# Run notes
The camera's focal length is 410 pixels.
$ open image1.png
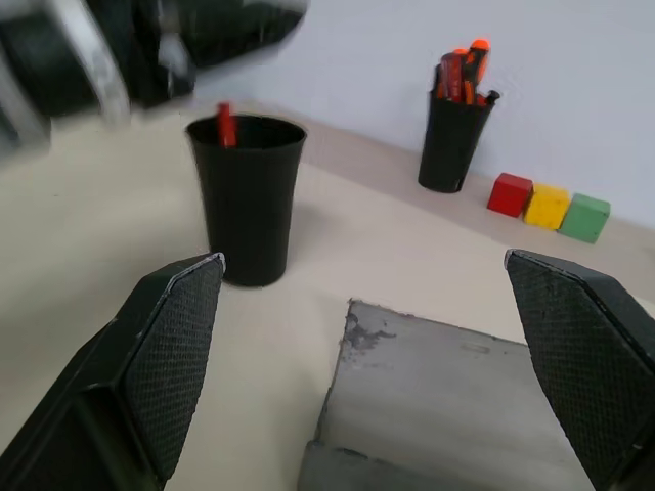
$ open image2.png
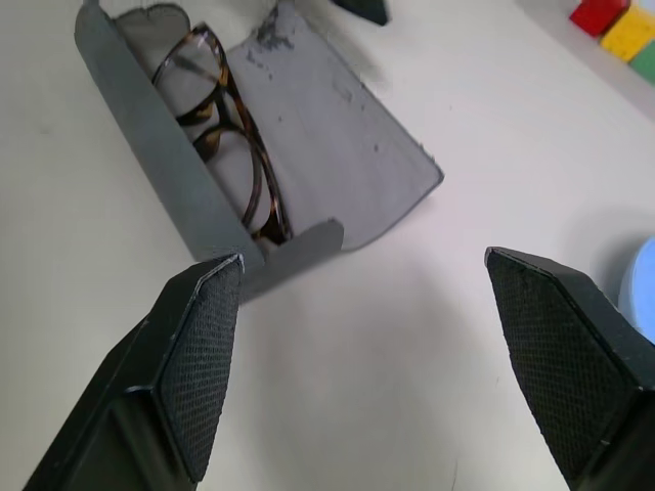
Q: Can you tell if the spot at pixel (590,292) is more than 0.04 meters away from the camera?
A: Yes.
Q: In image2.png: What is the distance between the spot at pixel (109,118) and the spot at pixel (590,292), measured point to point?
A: 0.211 meters.
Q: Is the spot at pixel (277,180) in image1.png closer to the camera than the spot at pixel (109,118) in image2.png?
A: No.
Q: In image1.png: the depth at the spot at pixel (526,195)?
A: 0.472 meters.
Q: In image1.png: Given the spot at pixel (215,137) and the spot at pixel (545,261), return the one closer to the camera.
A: The spot at pixel (545,261).
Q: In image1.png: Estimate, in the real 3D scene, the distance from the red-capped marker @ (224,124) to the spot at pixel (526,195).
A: 0.359 meters.
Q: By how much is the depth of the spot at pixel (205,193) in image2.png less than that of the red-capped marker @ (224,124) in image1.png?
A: 0.134 meters.
